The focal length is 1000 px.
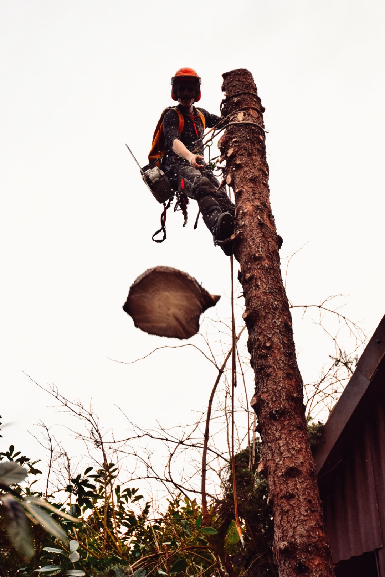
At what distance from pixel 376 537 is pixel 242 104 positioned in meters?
3.19

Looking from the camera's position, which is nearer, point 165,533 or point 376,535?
point 376,535

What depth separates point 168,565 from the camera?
6.63 meters

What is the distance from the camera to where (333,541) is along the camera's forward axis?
6.55 meters

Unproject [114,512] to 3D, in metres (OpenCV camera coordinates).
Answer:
(-0.63, 1.82, 8.09)

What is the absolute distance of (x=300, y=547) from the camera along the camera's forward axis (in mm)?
4078

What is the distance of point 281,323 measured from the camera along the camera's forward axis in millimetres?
5270

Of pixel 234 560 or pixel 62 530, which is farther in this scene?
pixel 234 560

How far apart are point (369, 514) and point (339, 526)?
0.59 metres

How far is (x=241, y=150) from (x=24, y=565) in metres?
3.18

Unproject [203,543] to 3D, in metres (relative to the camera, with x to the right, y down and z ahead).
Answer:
(0.08, 1.82, 7.10)

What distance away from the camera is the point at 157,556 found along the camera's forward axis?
7.36 m

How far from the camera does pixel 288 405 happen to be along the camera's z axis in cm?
478

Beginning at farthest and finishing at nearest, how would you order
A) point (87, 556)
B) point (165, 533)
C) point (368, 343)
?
point (165, 533), point (87, 556), point (368, 343)

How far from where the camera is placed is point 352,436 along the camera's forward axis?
21.0ft

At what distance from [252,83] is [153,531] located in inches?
149

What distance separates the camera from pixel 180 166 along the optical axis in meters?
8.27

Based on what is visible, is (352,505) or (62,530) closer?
(62,530)

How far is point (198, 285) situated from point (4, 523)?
442cm

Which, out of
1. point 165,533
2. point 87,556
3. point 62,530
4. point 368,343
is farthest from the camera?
point 165,533

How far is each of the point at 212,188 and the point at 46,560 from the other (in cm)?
308

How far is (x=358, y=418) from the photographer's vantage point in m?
6.15

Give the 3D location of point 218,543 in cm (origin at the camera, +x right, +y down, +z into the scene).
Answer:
(18, 174, 680)
